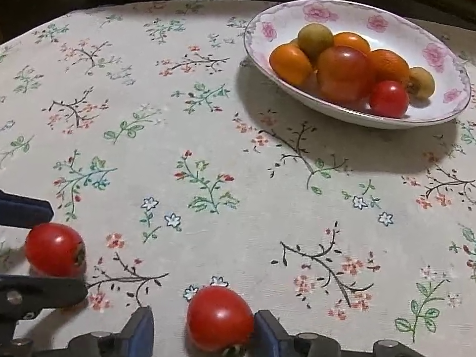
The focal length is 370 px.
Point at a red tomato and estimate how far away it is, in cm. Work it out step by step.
Position in the image: (219, 316)
Opposite edges: (187, 318), (253, 318)
Apparent size = 253 - 187 = 66 px
Real size ≈ 2.6 cm
Distance from the camera = focal length × real size / apparent size = 370 × 2.6 / 66 = 14.6 cm
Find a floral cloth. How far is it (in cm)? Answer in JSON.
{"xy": [450, 240], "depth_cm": 18.2}
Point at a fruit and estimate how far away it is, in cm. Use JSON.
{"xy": [290, 64], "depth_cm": 22.6}
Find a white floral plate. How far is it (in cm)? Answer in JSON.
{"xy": [279, 23], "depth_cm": 27.7}
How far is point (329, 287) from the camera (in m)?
0.177
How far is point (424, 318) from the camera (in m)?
0.161
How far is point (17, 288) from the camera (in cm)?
13.9
